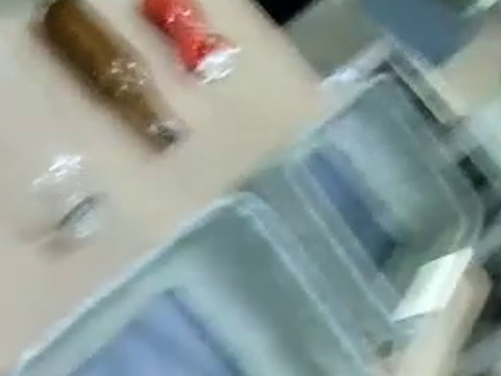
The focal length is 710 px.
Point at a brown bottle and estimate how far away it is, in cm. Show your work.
Location: (110, 69)
Opposite edges: (94, 91), (134, 51)
Apparent span = √((134 - 94)² + (91 - 51)²) = 57 px
Real span ≈ 5.8 cm
Distance = focal length × real span / apparent span = 710 × 5.8 / 57 = 72.2 cm
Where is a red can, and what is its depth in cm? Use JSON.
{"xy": [171, 6], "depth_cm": 82.2}
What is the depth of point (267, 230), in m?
0.549
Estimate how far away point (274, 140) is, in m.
0.868
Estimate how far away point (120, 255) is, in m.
0.618
